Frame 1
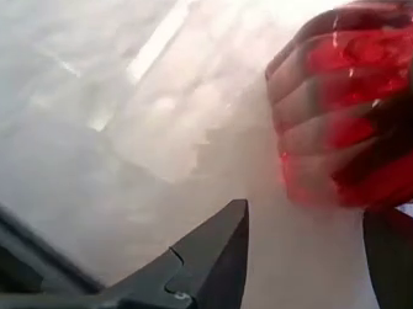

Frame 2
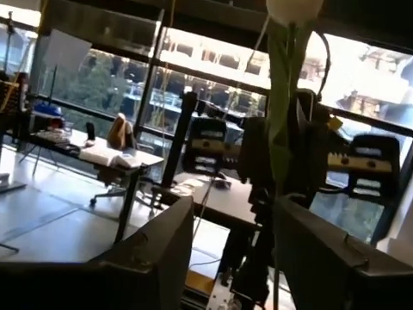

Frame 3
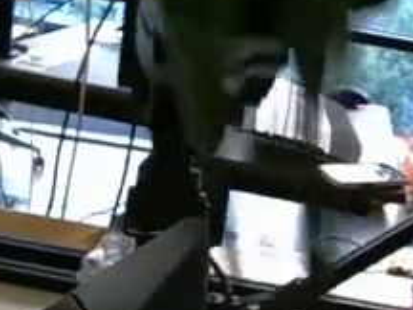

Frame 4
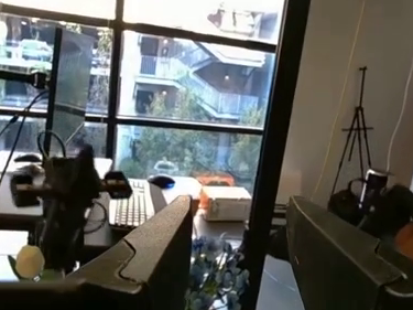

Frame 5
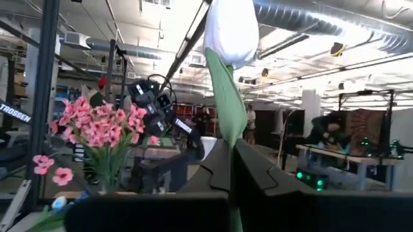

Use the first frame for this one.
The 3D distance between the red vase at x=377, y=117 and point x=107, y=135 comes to 10.5 centimeters.
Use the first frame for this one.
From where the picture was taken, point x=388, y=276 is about 7.1 centimeters away.
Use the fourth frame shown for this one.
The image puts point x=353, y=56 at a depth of 324.5 centimeters.
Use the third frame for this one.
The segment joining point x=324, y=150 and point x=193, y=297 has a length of 101.8 centimeters.
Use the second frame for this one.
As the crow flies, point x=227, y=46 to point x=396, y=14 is 171.6 centimeters.
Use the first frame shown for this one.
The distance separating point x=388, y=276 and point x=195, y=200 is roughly 9.2 centimeters.
